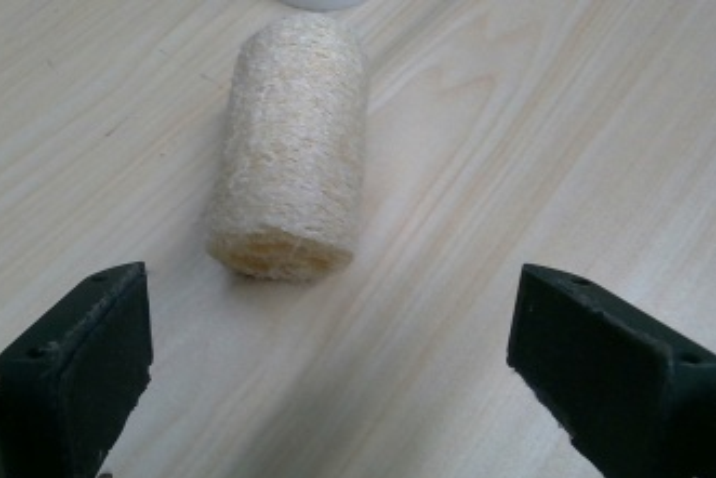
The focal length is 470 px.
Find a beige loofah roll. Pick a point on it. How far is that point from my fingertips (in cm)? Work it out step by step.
Where the fingertips would meet: at (330, 291), depth ≈ 11.4 cm
Beige loofah roll: at (284, 204), depth ≈ 12.8 cm
Forward = object depth - fingertip depth = 12.8 - 11.4 = 1.4 cm
Right of the fingertips ≈ -1.1 cm
Down from the fingertips ≈ -2.3 cm
Distance = sqrt(forward^2 + right^2 + down^2) = sqrt(1.4^2 + (-1.1)^2 + (-2.3)^2) = 2.9 cm
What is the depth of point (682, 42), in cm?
20.6
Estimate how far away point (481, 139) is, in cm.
19.0
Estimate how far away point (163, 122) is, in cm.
19.9
